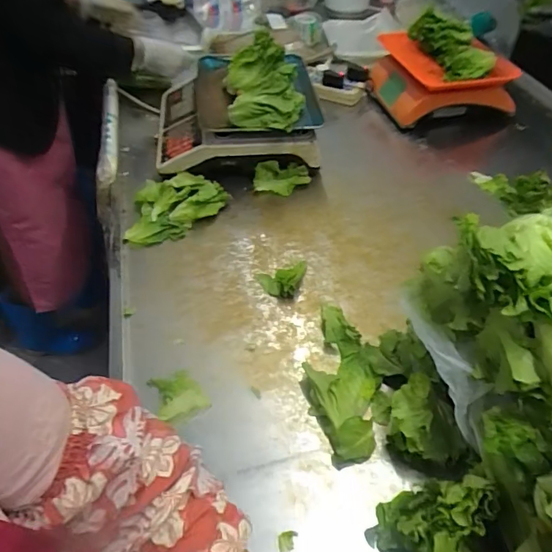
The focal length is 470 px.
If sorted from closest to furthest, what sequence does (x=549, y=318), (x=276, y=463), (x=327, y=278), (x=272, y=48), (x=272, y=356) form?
1. (x=549, y=318)
2. (x=276, y=463)
3. (x=272, y=356)
4. (x=327, y=278)
5. (x=272, y=48)

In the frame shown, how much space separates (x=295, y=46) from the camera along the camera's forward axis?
129.8cm

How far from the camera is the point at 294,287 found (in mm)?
711

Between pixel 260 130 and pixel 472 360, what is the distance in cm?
54.0

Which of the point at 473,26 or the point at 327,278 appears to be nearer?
the point at 327,278

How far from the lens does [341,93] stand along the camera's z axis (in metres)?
1.12

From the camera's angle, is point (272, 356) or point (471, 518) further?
point (272, 356)

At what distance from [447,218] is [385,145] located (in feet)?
0.88

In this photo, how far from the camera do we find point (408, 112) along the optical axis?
3.318ft

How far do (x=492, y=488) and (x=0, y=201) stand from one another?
1.10 metres

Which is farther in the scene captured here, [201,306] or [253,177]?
[253,177]

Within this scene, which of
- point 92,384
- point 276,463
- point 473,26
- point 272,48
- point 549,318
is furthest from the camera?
point 473,26

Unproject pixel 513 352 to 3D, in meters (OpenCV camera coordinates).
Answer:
(0.212, 0.069, 0.422)

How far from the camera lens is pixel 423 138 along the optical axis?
102.7cm

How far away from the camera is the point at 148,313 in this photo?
697 mm

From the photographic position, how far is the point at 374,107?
3.600 feet

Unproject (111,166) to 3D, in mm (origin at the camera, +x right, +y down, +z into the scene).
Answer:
(-295, -195, 843)

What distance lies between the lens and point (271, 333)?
671 millimetres

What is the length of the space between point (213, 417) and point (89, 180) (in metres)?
0.94

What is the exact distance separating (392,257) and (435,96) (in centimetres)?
42.4

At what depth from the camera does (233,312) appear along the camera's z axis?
0.70 metres

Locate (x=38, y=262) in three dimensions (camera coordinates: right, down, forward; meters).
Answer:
(-0.594, -0.034, 1.179)

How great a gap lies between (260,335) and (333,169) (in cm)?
45.6
